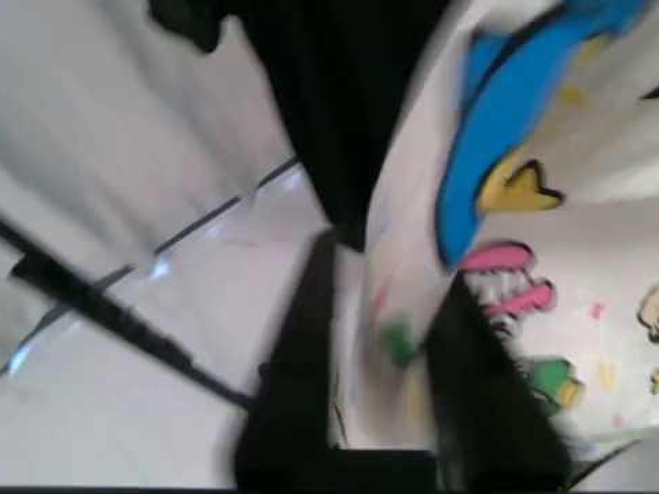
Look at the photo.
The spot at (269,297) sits 1.27 m from the camera.
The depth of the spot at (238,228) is 1.46 m.
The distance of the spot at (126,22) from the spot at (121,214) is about 0.55 m.
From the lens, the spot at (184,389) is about 1.17 m away.
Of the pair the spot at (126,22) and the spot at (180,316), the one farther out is the spot at (180,316).
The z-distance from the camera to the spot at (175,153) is 1.34 m.
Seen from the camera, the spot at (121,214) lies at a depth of 1.36 m.
